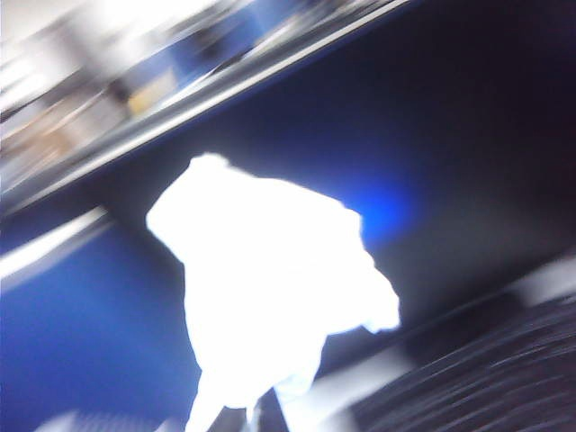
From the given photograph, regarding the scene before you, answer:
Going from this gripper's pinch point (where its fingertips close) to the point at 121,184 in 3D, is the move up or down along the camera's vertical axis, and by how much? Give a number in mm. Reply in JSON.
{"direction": "up", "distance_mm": 64}

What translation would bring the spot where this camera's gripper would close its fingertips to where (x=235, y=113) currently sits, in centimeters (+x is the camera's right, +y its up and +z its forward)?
(-3.7, 11.6, 21.6)

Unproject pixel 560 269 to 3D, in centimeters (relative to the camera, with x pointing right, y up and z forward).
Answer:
(31.8, -6.3, 49.3)

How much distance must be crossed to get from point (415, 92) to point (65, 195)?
0.291 meters

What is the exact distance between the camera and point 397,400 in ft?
1.795

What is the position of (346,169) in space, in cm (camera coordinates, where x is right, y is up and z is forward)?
(4.5, 4.2, 35.7)

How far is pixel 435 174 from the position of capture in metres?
0.380

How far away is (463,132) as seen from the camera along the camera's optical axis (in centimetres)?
36.6

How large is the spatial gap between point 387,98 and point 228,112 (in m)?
0.129

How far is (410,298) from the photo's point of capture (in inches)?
18.19

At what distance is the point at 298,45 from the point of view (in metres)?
0.315

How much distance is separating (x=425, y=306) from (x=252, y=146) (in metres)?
0.285

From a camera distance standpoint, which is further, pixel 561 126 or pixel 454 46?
pixel 561 126

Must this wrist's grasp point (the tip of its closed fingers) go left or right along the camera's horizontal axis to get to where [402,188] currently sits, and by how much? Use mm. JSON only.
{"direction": "right", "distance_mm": 109}

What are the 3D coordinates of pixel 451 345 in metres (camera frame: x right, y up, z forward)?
(0.219, -0.180, 0.577)

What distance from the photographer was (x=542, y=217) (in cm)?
44.0

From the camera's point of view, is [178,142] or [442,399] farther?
[442,399]

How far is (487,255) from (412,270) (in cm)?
8.7

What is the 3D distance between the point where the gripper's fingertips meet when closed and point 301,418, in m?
0.556

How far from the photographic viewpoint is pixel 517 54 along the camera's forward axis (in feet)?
1.118

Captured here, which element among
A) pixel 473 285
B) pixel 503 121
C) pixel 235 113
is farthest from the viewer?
pixel 473 285

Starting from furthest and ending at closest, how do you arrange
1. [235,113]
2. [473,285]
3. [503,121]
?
[473,285] → [503,121] → [235,113]

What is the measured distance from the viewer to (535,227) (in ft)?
1.459

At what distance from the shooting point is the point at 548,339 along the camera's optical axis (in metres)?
0.526

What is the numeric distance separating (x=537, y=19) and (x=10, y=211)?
1.490 feet

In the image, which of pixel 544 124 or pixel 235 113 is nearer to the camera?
pixel 235 113

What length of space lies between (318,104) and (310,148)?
1.40 inches
